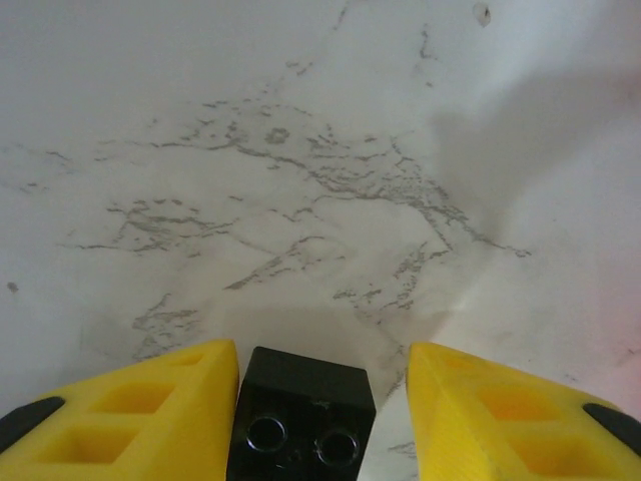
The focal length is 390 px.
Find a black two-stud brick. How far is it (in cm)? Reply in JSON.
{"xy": [300, 416], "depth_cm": 8.2}
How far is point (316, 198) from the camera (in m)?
0.10
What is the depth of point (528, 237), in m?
0.10
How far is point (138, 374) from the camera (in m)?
0.07
